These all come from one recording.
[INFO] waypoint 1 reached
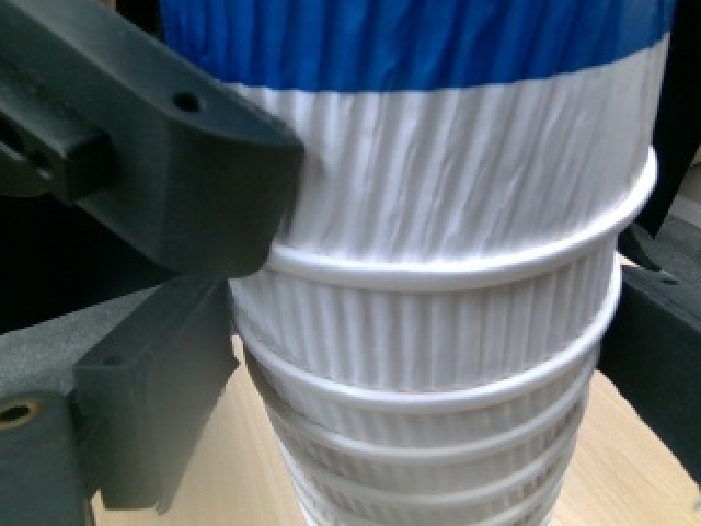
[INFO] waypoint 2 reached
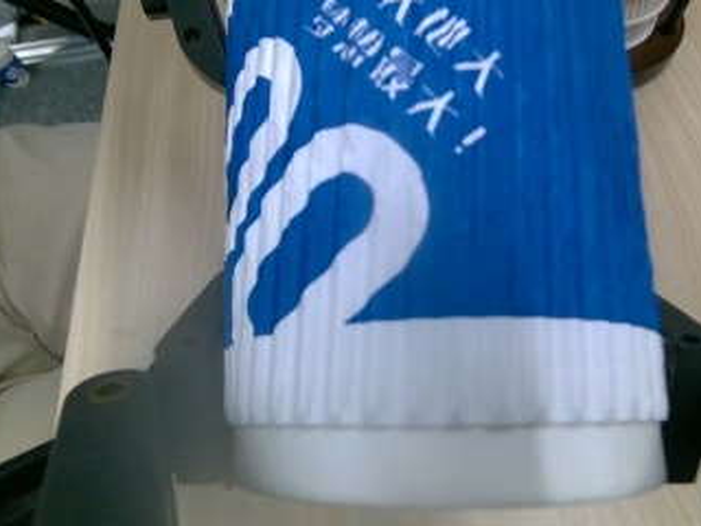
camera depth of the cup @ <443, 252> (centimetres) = 5.6
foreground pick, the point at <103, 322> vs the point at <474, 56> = point at <474, 56>
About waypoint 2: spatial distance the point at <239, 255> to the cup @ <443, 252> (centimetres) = 3.0
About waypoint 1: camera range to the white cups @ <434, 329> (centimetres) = 5.8
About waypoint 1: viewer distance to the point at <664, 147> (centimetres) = 111.1
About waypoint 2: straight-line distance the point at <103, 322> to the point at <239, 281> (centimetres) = 16.1
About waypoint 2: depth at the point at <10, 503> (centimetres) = 6.8
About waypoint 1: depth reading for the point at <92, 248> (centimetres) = 127.7
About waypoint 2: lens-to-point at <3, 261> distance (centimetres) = 32.2
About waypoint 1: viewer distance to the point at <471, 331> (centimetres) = 5.9
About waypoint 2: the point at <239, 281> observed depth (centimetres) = 6.8
